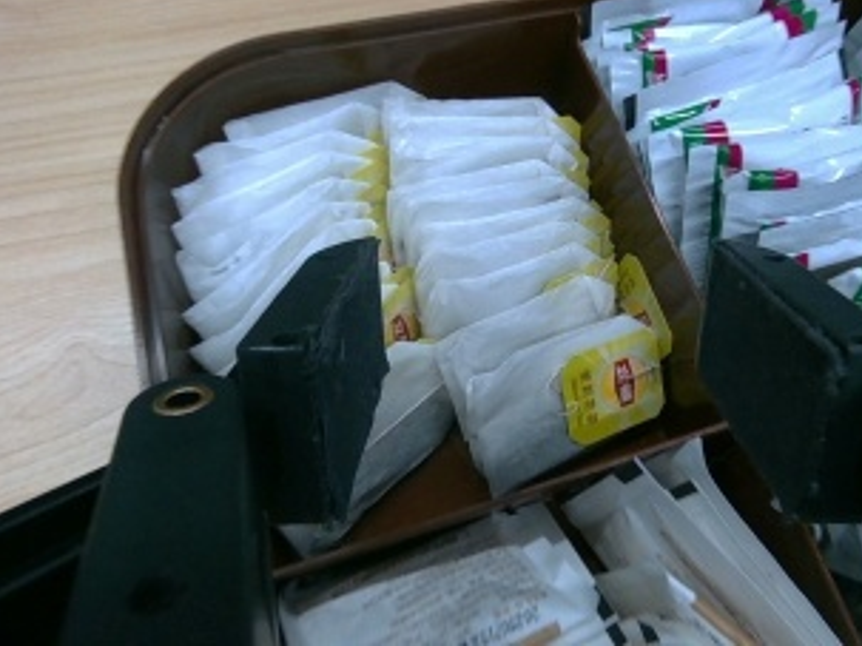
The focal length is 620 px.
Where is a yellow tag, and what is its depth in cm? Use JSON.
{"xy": [613, 374], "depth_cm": 17.2}
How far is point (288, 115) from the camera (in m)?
0.17
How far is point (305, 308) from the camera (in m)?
0.09
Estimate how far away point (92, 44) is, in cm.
22.8
